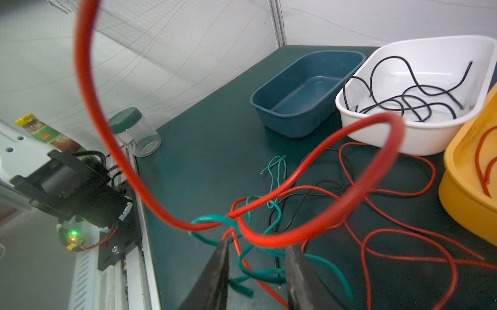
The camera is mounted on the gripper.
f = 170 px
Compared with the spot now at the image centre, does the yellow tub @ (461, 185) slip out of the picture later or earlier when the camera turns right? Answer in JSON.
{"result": "later"}
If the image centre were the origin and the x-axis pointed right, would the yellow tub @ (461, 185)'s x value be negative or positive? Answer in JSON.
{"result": "positive"}
